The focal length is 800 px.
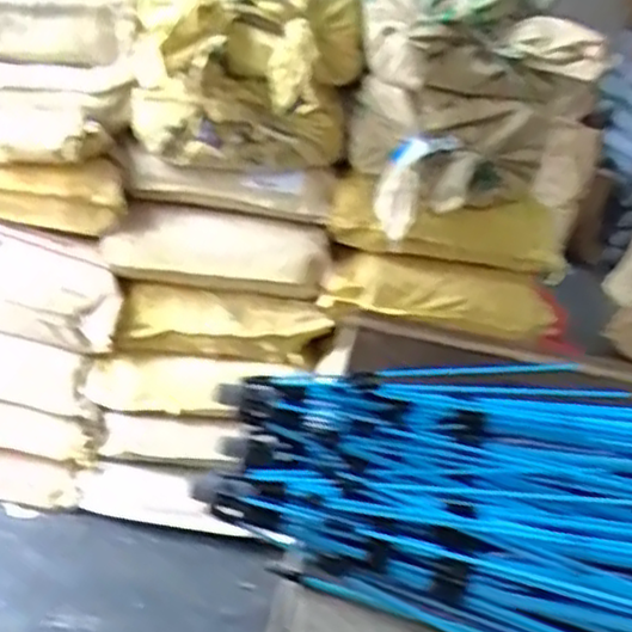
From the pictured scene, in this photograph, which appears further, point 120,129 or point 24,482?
point 24,482

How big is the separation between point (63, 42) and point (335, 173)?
489 mm

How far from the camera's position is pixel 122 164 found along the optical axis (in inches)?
54.74

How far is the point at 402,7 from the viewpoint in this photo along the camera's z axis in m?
1.265

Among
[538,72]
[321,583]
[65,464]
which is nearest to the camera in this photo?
[321,583]

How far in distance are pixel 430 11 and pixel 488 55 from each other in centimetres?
12.3

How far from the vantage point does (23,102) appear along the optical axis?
51.60 inches

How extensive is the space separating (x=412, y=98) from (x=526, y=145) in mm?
232

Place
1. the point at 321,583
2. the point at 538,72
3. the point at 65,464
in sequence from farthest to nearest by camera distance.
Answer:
the point at 65,464
the point at 538,72
the point at 321,583

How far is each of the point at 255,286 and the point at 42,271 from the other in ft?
1.202

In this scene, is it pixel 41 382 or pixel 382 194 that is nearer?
pixel 382 194

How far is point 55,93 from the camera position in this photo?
1.316m

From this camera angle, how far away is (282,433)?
0.467 meters

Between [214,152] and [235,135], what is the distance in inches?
1.95

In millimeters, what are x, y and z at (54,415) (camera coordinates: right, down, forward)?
(-487, 185, 1499)

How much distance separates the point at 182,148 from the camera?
1.358 metres

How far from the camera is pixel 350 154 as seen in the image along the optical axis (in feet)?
4.583

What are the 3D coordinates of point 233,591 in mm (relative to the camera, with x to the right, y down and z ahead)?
(-151, 505, 1457)

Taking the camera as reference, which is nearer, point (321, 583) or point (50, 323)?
point (321, 583)

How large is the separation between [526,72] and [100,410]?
0.973 meters

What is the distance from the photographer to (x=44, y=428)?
1.508 m

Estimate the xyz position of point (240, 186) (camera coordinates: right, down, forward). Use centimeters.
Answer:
(-13.2, -22.5, 141.4)

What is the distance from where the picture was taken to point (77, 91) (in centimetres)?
133.2
